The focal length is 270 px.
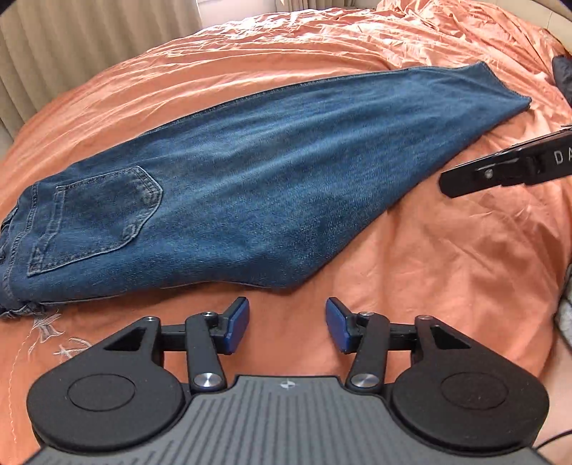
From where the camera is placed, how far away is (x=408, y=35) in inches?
22.95

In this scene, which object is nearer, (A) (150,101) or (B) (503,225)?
(B) (503,225)

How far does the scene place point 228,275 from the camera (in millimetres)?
170

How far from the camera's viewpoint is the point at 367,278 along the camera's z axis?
0.569ft

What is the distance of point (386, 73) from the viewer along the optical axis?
37.4 centimetres

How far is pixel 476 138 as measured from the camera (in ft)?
0.847

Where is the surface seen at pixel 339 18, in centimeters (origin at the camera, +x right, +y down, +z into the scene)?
(19.9, -82.4, 73.4)

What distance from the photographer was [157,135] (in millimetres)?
268

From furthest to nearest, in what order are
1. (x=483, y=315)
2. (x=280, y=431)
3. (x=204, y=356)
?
(x=483, y=315) → (x=204, y=356) → (x=280, y=431)

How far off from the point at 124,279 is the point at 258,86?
0.344 m

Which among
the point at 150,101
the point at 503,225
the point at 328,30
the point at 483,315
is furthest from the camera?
the point at 328,30

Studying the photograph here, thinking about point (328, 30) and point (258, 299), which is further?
point (328, 30)

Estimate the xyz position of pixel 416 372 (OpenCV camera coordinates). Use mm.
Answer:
(35, 36, 59)

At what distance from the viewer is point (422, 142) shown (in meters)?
0.254

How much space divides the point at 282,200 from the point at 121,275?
0.445 feet

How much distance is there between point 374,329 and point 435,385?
0.123ft

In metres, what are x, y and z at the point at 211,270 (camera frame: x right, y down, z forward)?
(-0.049, 0.021, 0.169)

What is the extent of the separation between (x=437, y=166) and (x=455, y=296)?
0.137 metres

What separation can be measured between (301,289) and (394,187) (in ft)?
0.395

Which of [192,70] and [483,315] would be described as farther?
[192,70]

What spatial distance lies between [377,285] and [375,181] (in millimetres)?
94

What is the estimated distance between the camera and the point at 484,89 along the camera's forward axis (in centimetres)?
36.2

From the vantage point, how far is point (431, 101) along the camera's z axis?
0.322 m
